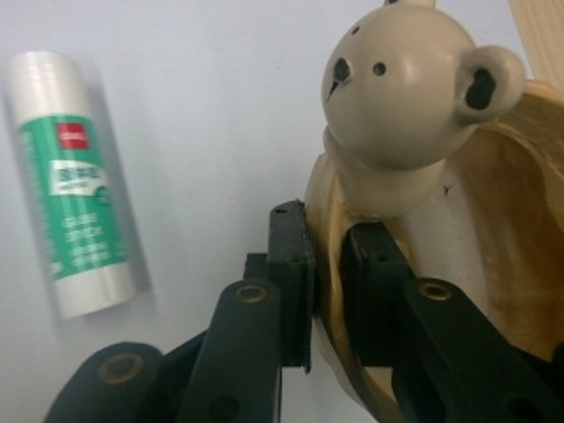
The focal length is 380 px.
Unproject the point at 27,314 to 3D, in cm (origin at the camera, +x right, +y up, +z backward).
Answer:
(-9.5, -3.9, -14.3)

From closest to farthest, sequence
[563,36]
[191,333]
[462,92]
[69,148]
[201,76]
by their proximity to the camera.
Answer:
[462,92] < [69,148] < [191,333] < [201,76] < [563,36]

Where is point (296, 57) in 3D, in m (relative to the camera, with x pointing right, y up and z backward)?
(0.008, 0.081, -0.200)

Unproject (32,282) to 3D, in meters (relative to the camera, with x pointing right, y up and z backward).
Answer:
(-0.095, -0.027, -0.146)

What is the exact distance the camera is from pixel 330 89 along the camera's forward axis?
0.071m

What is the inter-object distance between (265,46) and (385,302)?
0.160 metres

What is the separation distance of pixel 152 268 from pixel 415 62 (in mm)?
132

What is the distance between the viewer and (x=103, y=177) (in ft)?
0.475

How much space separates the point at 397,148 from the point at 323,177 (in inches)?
1.03

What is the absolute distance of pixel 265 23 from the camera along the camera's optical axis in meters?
0.198

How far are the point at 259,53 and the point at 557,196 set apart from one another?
145 millimetres

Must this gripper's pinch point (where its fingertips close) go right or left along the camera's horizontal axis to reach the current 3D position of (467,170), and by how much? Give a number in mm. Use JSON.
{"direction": "right", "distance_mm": 55}

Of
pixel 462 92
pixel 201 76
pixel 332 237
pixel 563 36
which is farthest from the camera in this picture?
pixel 563 36

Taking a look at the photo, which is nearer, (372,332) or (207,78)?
(372,332)

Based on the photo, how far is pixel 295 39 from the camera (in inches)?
7.95

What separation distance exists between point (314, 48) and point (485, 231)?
0.420 ft

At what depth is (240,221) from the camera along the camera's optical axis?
0.175 meters

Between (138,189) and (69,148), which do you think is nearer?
(69,148)

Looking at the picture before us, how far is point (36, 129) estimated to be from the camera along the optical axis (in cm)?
13.4

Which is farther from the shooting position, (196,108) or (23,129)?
(196,108)

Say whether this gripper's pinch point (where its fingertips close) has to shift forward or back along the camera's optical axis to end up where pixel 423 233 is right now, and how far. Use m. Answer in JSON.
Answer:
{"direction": "forward", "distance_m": 0.045}

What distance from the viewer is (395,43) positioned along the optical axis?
2.52 inches

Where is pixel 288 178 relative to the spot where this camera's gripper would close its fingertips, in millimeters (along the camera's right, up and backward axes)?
(-7, 22, -73)

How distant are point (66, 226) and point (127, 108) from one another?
64mm

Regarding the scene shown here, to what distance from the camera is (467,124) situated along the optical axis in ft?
0.214

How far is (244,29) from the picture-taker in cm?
19.4

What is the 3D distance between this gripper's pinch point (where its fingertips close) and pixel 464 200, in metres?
0.066
